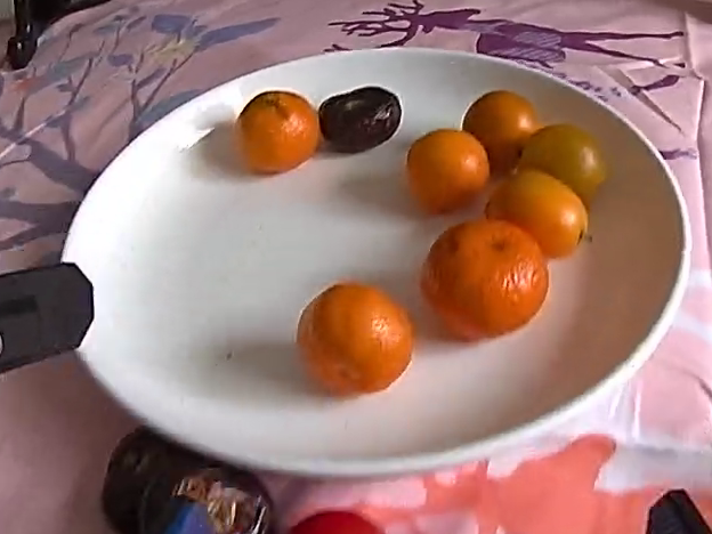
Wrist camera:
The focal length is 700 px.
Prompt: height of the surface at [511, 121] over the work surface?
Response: 3.3 centimetres

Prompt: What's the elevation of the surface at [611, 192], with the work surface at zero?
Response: 1.5 centimetres

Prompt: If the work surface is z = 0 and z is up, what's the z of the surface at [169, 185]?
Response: 1.6 centimetres

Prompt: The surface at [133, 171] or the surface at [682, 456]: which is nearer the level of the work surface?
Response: the surface at [682, 456]

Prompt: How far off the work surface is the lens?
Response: 20.3 centimetres

